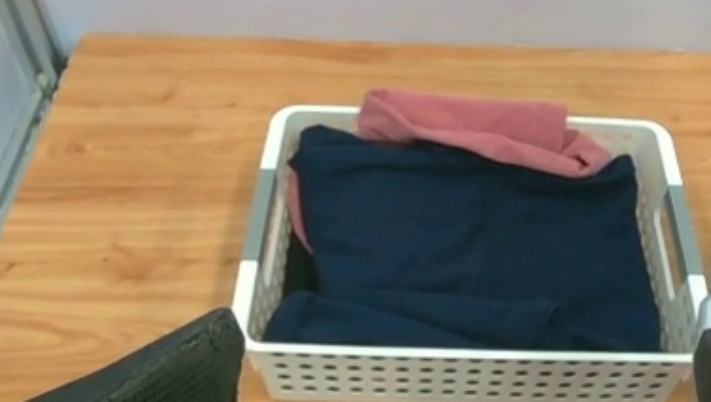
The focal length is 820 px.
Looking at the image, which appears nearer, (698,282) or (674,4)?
(698,282)

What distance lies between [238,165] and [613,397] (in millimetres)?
359

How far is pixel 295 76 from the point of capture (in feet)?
2.53

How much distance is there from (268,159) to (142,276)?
5.32 inches

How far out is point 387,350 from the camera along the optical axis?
48.0 centimetres

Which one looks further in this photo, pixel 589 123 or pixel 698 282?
pixel 589 123

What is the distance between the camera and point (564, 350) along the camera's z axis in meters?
0.48

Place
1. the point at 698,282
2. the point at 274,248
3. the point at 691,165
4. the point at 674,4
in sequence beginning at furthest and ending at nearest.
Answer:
the point at 674,4
the point at 691,165
the point at 274,248
the point at 698,282

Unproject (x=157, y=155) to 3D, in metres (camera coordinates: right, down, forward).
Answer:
(-0.161, -0.037, 0.710)

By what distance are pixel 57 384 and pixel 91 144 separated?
8.92 inches

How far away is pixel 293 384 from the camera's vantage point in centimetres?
52.6

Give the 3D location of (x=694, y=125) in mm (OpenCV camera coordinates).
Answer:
(310, -70, 710)

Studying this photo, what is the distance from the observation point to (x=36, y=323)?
604 millimetres

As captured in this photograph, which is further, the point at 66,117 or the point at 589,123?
the point at 66,117

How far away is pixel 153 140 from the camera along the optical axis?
72.1cm

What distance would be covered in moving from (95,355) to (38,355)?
0.04 metres

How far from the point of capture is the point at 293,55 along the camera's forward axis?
790mm

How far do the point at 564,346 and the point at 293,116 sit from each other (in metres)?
0.26

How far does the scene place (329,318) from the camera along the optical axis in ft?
1.61

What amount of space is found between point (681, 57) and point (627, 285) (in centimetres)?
33.5

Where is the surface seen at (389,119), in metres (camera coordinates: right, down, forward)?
(0.026, -0.057, 0.586)

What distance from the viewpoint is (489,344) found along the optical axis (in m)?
0.48

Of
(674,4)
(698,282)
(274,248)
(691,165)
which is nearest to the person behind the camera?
(698,282)
